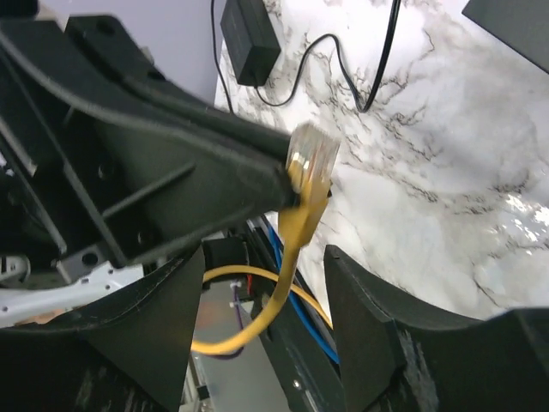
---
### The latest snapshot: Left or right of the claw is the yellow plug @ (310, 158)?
right

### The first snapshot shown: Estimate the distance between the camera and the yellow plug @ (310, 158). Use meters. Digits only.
0.089

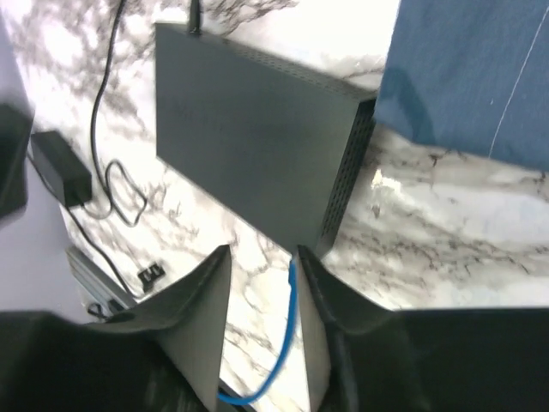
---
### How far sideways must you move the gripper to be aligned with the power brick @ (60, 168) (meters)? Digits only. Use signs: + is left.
+0.279

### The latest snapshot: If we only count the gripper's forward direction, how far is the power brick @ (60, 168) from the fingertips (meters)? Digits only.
0.247

